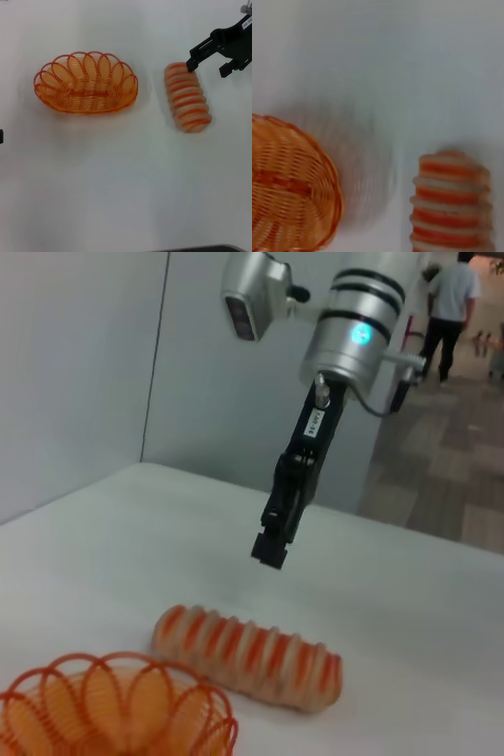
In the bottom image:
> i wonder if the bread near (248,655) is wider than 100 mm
no
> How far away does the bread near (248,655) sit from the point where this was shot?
472 mm
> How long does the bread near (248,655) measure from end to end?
137 mm
